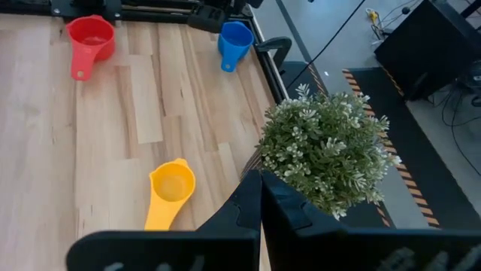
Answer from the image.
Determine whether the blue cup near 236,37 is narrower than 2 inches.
no
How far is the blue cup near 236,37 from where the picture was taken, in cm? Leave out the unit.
57.3
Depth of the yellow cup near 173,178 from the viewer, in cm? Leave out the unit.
39.5
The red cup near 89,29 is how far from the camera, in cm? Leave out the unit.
47.0
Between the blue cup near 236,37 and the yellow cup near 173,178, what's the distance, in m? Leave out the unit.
0.364
